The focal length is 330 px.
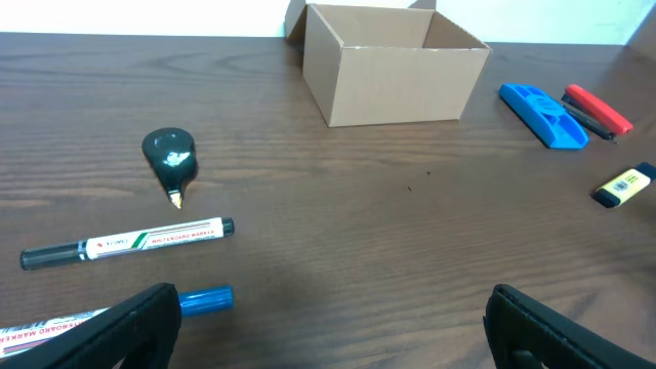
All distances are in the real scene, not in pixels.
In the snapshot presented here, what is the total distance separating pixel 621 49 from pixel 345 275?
3.254 ft

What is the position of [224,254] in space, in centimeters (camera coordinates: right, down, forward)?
(-8.2, 5.4, 25.8)

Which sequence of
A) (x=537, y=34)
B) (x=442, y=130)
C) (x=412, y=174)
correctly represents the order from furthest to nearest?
(x=537, y=34)
(x=442, y=130)
(x=412, y=174)

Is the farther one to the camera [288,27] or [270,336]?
[288,27]

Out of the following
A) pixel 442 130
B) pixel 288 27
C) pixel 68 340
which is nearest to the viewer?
pixel 68 340

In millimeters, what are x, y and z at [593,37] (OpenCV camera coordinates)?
(644, -361, 804)

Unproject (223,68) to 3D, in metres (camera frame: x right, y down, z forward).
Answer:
(-0.151, -0.165, 0.468)

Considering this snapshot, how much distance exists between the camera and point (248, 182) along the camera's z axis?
316mm

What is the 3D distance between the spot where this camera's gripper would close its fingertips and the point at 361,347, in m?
0.149

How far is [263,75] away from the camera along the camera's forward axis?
470 mm

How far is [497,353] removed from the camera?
0.089 metres

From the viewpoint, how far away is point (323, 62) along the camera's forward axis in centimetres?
38.8

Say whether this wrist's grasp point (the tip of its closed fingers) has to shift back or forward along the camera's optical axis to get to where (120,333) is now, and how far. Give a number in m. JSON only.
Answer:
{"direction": "back", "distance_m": 0.025}

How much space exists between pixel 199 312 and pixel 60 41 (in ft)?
1.552

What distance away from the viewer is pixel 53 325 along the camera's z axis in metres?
0.193

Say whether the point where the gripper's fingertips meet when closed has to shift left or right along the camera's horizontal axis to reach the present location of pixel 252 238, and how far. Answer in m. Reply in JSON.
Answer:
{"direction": "left", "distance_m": 0.063}

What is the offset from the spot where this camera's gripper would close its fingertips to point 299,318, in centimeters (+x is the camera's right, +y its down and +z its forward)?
(-2.0, 5.9, 13.6)

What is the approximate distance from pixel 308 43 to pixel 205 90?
5.74 inches

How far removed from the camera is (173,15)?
0.514 metres

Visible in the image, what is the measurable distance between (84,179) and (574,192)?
504 mm

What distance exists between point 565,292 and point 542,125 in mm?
250

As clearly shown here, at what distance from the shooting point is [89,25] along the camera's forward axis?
48.9 cm

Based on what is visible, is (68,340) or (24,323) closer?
(68,340)

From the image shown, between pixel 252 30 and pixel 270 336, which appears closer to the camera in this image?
pixel 270 336

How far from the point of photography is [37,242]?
0.798 feet

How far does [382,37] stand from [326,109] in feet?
0.543

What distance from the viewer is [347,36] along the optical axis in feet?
1.506
